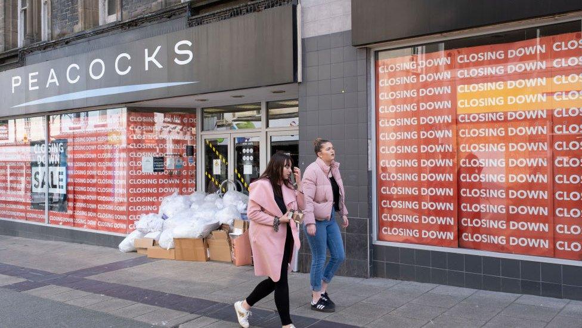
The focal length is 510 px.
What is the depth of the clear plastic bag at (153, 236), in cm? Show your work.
Edges: (144, 236), (160, 235)
True span ≈ 28.7 cm
Span in pixels = √((160 − 144)² + (236 − 235)²) = 16 px
Distance = focal length × true span / span in pixels = 510 × 28.7 / 16 = 914.8 cm
